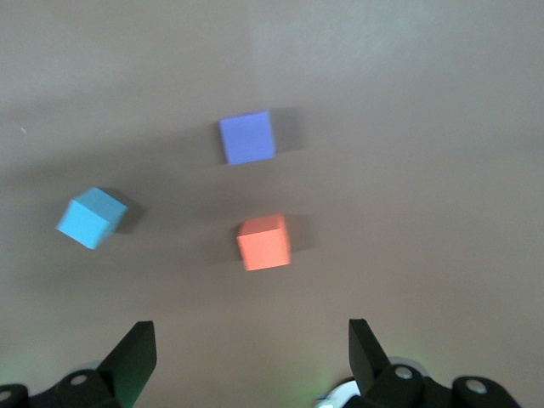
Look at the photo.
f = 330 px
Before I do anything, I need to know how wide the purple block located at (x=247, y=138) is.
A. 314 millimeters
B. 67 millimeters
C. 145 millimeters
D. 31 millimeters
B.
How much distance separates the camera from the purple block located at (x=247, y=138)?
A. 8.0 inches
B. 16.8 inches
B.
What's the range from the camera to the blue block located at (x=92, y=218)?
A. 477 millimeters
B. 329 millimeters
A.
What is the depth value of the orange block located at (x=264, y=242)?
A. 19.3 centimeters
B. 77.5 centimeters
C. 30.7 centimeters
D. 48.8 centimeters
D.
